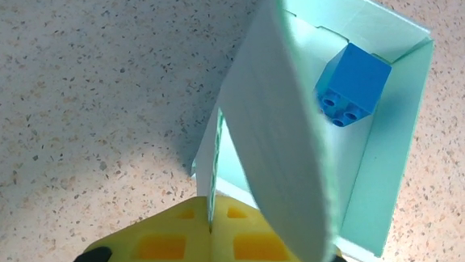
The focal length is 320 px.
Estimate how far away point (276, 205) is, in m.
0.058
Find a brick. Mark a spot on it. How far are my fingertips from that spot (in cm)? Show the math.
Where the fingertips would meet: at (210, 214), depth ≈ 9.3 cm
Brick: at (352, 85), depth ≈ 19.5 cm
Ahead = object depth - fingertip depth = 19.5 - 9.3 = 10.2 cm
Right of the fingertips ≈ 9.0 cm
Down from the fingertips ≈ -4.3 cm
Total distance = √(ahead² + right² + down²) = √(10.2² + 9.0² + (-4.3)²) = 14.3 cm
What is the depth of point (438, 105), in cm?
25.2
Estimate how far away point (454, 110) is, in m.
0.253
